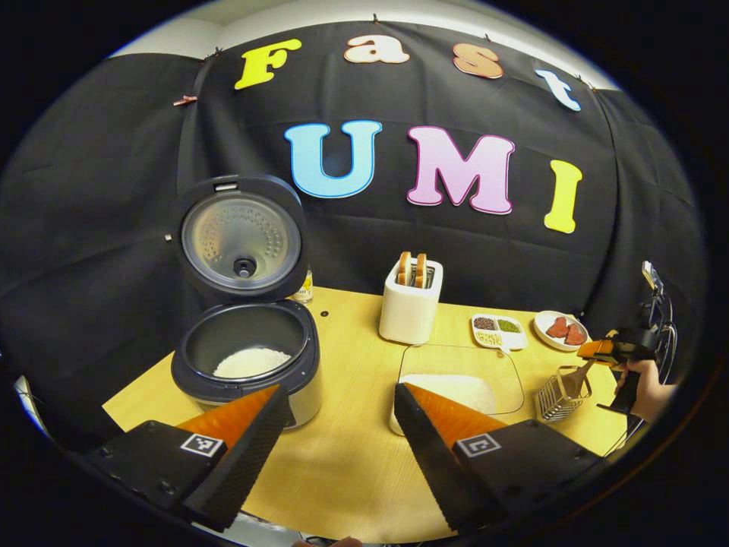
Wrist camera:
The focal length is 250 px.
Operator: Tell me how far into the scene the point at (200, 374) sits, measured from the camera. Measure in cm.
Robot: 24.2cm.
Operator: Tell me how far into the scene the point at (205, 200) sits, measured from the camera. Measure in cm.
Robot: 28.5cm.
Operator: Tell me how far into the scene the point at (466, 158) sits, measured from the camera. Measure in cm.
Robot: 62.4cm.
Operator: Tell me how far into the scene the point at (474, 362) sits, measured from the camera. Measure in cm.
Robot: 49.3cm.
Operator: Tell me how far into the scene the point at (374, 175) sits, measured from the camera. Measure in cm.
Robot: 70.0cm.
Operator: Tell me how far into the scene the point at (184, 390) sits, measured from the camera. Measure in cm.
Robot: 21.7cm.
